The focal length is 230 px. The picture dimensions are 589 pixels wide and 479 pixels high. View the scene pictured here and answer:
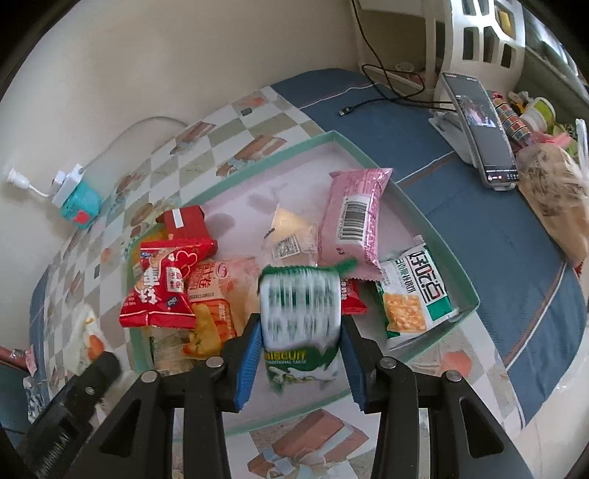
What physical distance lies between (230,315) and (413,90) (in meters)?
0.474

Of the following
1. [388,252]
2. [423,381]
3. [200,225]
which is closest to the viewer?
[423,381]

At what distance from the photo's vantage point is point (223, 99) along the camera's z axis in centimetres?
38.3

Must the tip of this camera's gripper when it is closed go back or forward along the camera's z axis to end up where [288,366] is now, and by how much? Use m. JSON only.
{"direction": "back", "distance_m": 0.026}

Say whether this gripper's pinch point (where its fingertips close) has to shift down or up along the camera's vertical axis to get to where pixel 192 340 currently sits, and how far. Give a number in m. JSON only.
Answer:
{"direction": "down", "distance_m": 0.022}

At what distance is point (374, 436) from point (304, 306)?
0.129 metres

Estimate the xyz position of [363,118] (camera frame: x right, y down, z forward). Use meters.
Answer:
(0.096, -0.208, 0.277)

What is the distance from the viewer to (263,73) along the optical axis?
0.368m

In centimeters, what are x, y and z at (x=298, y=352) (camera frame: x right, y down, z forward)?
(0.0, 4.4, 10.2)

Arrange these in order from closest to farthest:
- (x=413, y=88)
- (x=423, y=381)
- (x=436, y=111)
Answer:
(x=423, y=381), (x=436, y=111), (x=413, y=88)

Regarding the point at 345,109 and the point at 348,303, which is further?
the point at 345,109

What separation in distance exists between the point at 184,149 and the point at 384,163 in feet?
1.126

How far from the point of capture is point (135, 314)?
0.445 feet

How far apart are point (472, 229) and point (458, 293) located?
8.3cm

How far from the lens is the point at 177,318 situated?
5.47 inches

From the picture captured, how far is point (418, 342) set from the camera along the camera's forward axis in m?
0.137

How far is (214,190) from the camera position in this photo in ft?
0.764

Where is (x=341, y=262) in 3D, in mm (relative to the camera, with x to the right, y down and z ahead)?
(31, 2, 159)

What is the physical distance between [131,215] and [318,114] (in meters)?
0.349

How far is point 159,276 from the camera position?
141 mm

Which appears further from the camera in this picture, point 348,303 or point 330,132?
point 330,132

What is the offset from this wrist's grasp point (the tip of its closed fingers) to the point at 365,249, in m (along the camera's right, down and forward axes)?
(0.044, -0.043, 0.020)

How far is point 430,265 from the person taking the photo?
148 millimetres

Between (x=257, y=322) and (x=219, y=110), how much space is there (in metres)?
0.441

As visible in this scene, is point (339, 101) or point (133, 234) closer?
point (133, 234)

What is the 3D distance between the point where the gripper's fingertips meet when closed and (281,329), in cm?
2.6

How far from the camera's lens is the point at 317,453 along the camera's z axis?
0.130 meters
